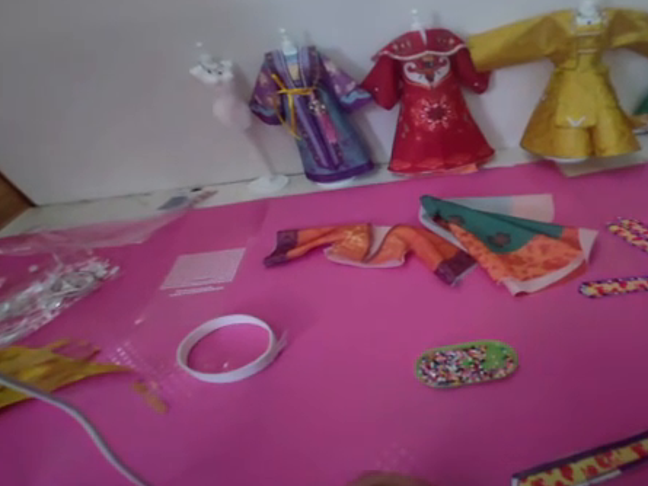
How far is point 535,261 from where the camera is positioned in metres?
0.422

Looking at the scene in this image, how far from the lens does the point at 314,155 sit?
0.619 metres

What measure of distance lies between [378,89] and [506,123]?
200 millimetres

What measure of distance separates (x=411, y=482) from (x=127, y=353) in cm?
31.5

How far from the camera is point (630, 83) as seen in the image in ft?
1.702

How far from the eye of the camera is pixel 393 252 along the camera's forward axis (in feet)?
1.565

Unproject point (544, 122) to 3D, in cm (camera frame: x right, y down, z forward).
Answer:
(27.2, -19.7, 50.9)

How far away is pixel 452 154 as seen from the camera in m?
0.574

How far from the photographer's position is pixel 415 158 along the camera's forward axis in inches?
23.55

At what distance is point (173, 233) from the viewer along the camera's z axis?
2.062 ft

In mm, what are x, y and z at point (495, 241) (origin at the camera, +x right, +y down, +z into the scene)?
(178, -3, 452)

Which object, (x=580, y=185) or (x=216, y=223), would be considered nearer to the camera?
(x=580, y=185)

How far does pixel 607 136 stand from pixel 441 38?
0.241m

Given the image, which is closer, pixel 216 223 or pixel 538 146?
pixel 538 146

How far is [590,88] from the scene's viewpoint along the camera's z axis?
45.4 cm

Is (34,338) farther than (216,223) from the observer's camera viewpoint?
No

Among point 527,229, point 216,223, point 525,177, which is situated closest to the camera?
point 527,229

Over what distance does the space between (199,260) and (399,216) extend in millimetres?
244

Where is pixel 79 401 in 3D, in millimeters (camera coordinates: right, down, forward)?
(-197, 170, 432)

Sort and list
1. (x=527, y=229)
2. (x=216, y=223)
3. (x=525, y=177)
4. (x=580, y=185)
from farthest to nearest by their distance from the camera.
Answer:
1. (x=216, y=223)
2. (x=525, y=177)
3. (x=580, y=185)
4. (x=527, y=229)

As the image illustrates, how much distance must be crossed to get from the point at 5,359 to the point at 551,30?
2.318 ft

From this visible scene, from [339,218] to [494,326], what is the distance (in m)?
0.264

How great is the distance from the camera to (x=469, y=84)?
535 millimetres
